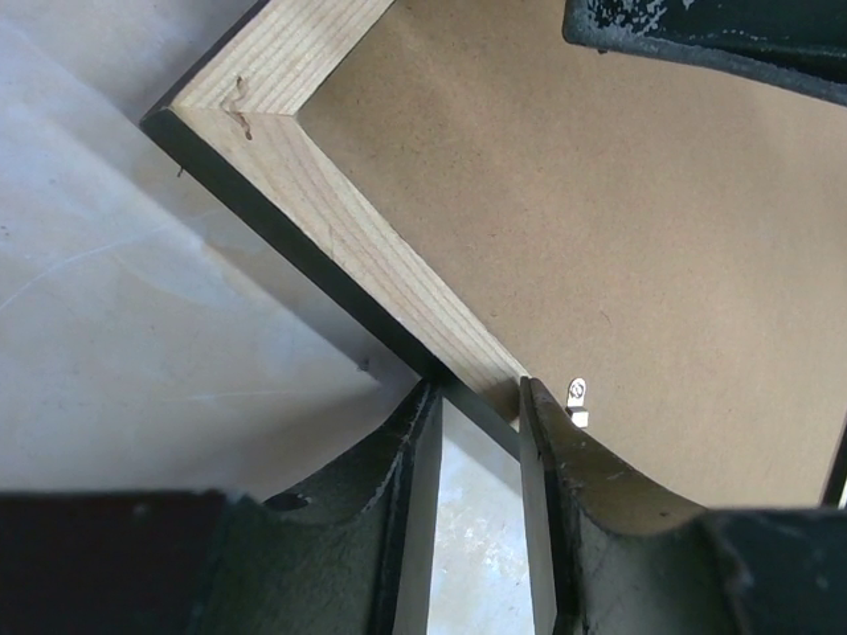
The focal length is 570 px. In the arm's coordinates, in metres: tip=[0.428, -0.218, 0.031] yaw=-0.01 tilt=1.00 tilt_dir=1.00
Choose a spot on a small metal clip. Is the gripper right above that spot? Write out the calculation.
Small metal clip: pixel (579, 393)
Spot straight below the gripper: (479, 391)
Gap right in the picture ≈ 0.050 m
Gap up in the picture ≈ -0.008 m
Picture right, in the arm's axes = (cos(yaw), sin(yaw)) = (cos(-0.01), sin(-0.01)) = (1.000, -0.010)
Picture up, in the arm's axes = (-sin(yaw), cos(yaw)) = (0.010, 1.000)
Move = gap right · picture right + gap up · picture up = 0.050 · (1.000, -0.010) + (-0.008) · (0.010, 1.000) = (0.050, -0.009) m
New position = tip + move = (0.428, -0.218) + (0.050, -0.009) = (0.478, -0.227) m
Distance to move = √(0.050² + (-0.009)²) = 0.051 m
Lined up (within 0.02 m)? 0.051 ≥ 0.02, so no
